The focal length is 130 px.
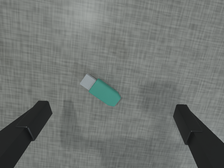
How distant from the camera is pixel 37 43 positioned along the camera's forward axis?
0.142m

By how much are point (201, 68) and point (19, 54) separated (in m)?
0.193

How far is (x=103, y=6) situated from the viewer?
130mm

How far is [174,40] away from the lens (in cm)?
13.4

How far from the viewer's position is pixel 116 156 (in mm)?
172

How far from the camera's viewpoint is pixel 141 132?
162 mm

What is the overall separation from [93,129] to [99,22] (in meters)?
0.120

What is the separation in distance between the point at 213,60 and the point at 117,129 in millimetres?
135

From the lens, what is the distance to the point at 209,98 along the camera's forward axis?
147mm

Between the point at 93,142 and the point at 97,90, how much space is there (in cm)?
7.2

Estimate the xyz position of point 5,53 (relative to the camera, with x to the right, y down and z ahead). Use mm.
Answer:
(-108, -31, 146)

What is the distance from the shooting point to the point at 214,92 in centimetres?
14.5

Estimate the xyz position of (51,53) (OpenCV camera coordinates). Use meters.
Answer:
(-0.062, -0.032, 0.144)

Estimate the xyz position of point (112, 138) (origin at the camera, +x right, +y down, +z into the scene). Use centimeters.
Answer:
(0.1, 6.7, 16.5)

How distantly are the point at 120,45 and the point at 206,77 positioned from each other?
103mm

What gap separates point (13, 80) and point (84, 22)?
9.9 centimetres

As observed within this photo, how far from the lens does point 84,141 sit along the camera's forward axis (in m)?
0.168

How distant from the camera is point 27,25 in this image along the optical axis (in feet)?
0.453
